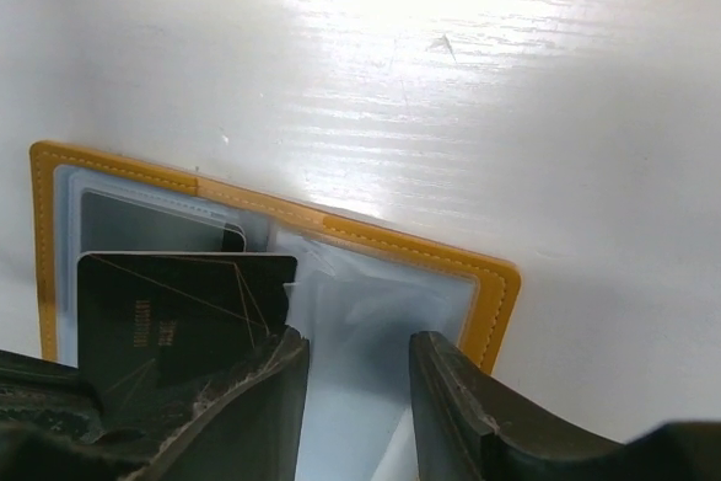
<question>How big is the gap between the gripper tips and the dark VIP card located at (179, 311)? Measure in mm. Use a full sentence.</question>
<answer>From the fingertips, the distance to the dark VIP card located at (179, 311) comes to 50 millimeters.</answer>
